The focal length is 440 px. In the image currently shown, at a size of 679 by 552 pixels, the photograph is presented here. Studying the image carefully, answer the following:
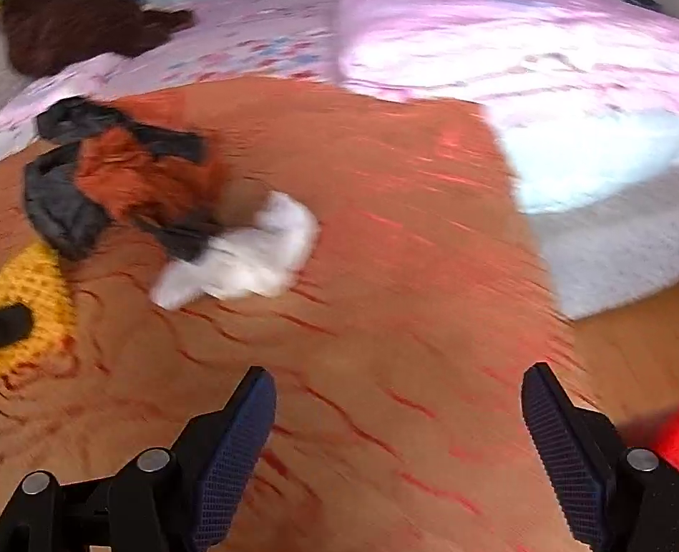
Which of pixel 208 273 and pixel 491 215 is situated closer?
pixel 208 273

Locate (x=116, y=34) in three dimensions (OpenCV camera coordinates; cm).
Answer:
(-80.5, -81.4, 121.7)

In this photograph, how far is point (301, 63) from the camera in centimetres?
84.2

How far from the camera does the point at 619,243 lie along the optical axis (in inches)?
26.94

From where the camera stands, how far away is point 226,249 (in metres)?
0.19

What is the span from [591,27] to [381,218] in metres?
0.66

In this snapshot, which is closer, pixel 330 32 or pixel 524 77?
pixel 524 77

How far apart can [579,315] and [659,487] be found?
89.0 centimetres

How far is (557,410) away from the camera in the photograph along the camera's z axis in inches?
3.35

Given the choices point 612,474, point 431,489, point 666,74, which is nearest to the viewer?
point 612,474

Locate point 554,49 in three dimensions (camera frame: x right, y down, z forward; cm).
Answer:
(33.6, -36.7, 57.8)

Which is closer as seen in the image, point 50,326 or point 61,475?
point 61,475

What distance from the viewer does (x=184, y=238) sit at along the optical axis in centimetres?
17.5

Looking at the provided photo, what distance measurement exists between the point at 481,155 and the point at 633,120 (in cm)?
59.5

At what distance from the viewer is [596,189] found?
2.294 feet

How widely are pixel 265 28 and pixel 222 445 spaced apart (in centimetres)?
133.8

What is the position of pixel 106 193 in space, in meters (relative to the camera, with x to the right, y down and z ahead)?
(-0.099, -0.033, 0.165)

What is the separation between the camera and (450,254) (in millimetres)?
204

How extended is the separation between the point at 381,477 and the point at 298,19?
1.35 metres

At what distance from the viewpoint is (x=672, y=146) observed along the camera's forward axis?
0.66 metres

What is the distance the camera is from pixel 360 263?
0.684ft

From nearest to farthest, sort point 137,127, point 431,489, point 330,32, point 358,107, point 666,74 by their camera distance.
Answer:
point 431,489
point 137,127
point 358,107
point 666,74
point 330,32

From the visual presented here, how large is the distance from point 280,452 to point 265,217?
114 mm
